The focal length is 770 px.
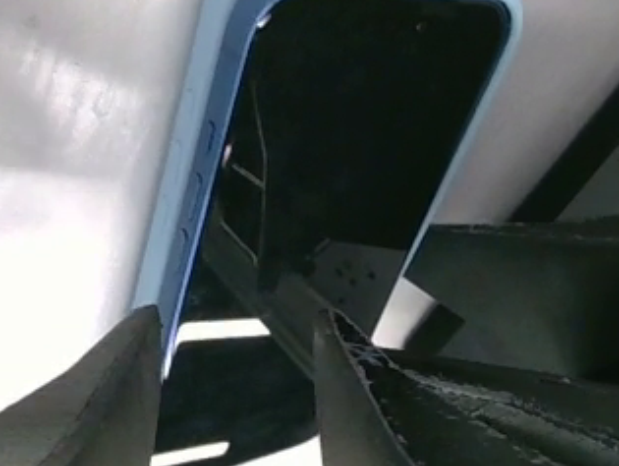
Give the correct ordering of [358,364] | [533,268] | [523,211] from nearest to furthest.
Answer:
[358,364], [533,268], [523,211]

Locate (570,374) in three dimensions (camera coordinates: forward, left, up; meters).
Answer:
(0.230, -0.076, -0.041)

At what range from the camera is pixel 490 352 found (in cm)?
23.8

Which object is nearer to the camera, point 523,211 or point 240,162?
point 240,162

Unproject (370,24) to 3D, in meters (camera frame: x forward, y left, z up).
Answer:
(0.151, -0.012, 0.040)

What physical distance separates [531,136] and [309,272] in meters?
0.084

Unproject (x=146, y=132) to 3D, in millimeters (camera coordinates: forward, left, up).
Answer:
(161, 35, 21)

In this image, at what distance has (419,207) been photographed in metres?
0.199

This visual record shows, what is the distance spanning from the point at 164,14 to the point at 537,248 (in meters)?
0.118

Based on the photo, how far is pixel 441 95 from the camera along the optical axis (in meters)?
0.176

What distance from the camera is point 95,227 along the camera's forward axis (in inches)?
6.68

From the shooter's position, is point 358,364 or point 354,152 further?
point 354,152

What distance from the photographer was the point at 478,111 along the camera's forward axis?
18.6 cm

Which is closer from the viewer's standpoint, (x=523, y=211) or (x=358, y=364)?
(x=358, y=364)

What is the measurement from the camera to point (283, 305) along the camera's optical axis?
0.195 m

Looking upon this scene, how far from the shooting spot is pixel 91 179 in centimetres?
16.1

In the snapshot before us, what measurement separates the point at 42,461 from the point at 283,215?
0.106m

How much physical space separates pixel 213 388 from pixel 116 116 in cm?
8.3

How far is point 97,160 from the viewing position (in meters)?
0.159

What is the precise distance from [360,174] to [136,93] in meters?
0.055

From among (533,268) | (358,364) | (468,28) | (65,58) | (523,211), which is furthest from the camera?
(523,211)

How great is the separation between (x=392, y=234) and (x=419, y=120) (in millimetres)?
34

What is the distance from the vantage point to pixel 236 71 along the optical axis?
0.464ft
